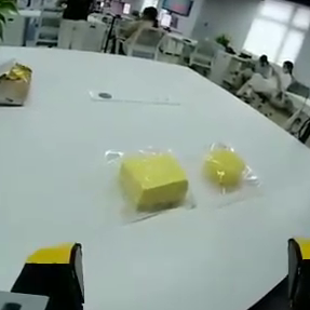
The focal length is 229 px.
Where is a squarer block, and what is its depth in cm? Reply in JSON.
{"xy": [152, 179], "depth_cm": 32.0}
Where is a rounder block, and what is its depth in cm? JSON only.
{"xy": [225, 166], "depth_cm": 42.4}
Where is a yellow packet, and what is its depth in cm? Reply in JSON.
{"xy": [11, 84], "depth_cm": 39.1}
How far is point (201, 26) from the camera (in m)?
6.43
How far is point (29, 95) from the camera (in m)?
0.48
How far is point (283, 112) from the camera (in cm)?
447.7
